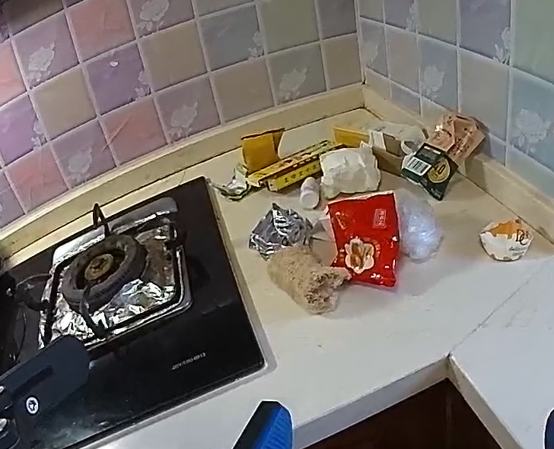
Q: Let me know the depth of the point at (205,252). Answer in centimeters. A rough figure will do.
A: 59 centimeters.
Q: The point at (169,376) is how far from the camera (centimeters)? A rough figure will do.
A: Somewhere near 45 centimeters.
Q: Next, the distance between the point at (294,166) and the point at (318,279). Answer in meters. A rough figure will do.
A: It comes to 0.25 meters.
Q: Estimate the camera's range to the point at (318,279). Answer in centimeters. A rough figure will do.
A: Around 45 centimeters.
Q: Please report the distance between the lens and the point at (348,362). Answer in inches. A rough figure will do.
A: Roughly 16 inches.
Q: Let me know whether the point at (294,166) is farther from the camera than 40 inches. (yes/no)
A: No.
